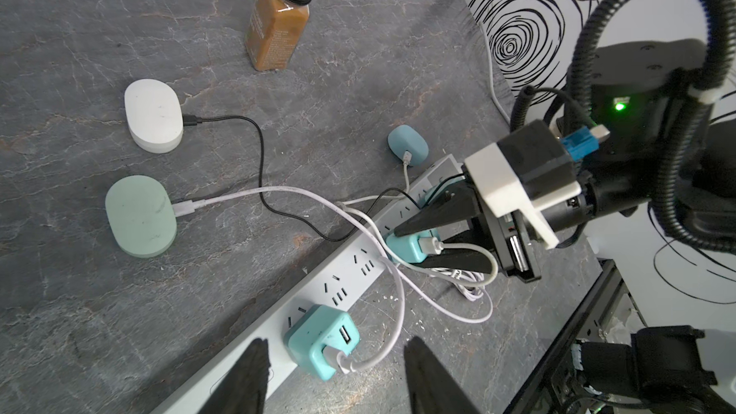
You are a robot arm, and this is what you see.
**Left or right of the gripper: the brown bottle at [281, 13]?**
left

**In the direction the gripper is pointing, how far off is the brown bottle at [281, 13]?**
approx. 24.7 centimeters

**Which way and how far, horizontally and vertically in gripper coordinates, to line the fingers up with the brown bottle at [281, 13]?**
left: 5.2 centimeters and up: 10.6 centimeters

